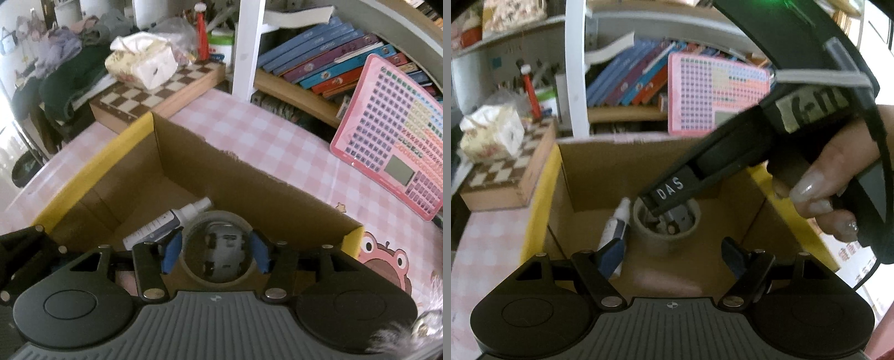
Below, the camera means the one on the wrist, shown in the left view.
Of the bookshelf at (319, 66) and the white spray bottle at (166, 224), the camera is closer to the white spray bottle.
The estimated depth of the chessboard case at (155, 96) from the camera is 338 mm.
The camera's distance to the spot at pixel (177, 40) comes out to 387 mm.
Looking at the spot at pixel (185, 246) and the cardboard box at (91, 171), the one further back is the spot at pixel (185, 246).
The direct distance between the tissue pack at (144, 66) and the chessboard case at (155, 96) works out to 62 mm.
